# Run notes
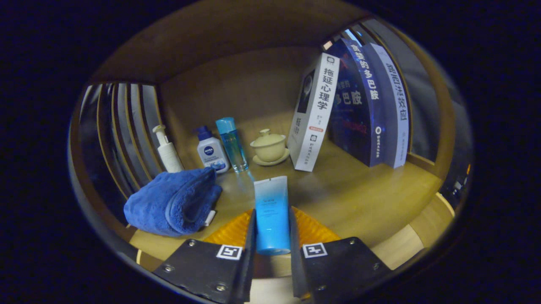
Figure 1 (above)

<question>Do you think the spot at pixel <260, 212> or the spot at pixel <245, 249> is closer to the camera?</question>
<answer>spot at pixel <245, 249></answer>
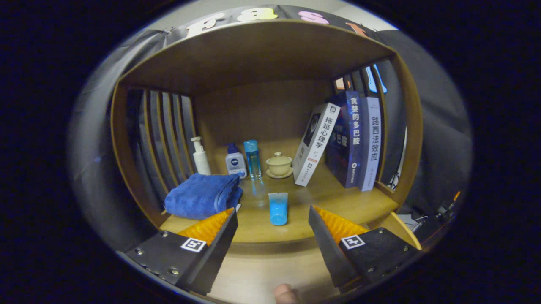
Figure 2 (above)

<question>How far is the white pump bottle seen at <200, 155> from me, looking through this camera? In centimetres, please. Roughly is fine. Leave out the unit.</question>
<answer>38</answer>
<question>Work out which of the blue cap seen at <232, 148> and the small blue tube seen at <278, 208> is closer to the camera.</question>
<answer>small blue tube</answer>
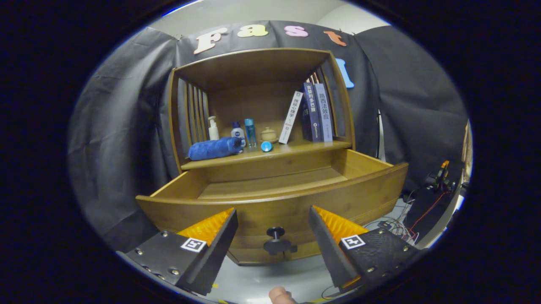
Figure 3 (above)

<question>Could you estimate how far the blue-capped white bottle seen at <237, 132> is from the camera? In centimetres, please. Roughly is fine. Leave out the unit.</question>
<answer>56</answer>
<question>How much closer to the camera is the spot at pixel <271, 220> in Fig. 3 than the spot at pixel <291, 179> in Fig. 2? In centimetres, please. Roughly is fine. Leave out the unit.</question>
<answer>26</answer>
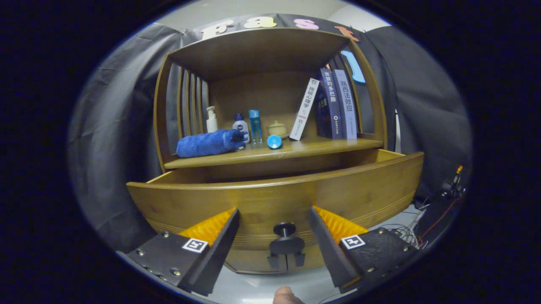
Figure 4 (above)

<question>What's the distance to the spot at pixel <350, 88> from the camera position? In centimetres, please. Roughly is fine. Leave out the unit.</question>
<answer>33</answer>
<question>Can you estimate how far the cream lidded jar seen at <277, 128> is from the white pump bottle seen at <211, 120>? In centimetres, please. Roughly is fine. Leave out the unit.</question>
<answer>26</answer>
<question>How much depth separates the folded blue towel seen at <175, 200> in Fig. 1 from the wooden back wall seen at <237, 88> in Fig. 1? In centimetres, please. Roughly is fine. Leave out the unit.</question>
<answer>19</answer>
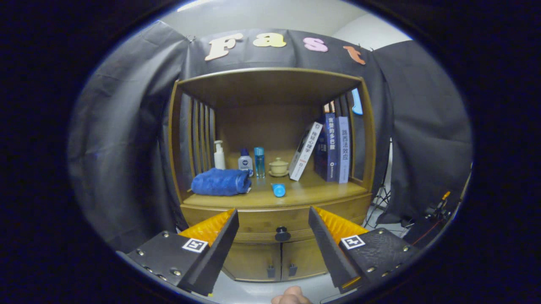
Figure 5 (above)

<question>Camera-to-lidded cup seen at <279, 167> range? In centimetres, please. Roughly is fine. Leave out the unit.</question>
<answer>55</answer>
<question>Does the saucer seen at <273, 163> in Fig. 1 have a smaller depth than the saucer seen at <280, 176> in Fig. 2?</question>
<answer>Yes</answer>
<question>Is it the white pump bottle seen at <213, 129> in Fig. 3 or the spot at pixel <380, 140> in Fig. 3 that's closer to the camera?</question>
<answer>white pump bottle seen at <213, 129> in Fig. 3</answer>
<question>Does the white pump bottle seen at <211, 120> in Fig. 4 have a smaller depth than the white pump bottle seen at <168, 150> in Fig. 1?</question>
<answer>No</answer>
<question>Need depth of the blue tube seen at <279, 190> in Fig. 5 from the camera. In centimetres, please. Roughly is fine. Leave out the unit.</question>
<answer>37</answer>
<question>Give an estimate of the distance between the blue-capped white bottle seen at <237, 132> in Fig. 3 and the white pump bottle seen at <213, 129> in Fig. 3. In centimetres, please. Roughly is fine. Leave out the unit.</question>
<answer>11</answer>
